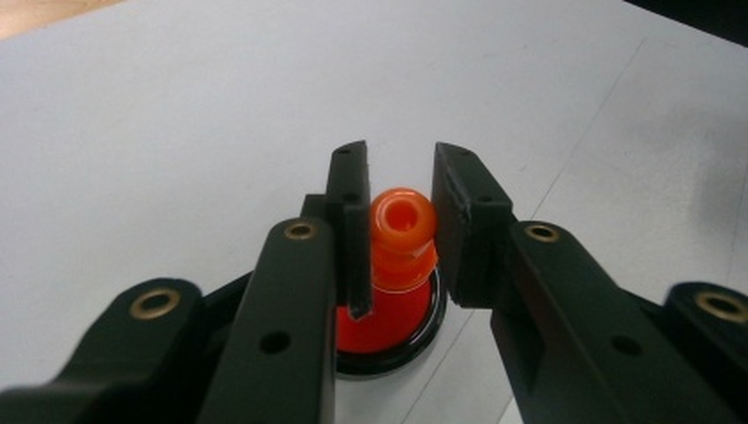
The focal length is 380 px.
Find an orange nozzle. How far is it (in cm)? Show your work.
Pixel: (403, 216)
Edges: (401, 187), (405, 290)
Apparent size = sqrt((405 - 401)**2 + (290 - 187)**2) = 103 px
Physical size ~ 2.9 cm
Depth = focal length * physical size / apparent size = 380 * 2.9 / 103 = 10.7 cm
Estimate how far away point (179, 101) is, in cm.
20.8
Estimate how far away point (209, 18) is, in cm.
25.9
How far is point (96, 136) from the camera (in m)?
0.186
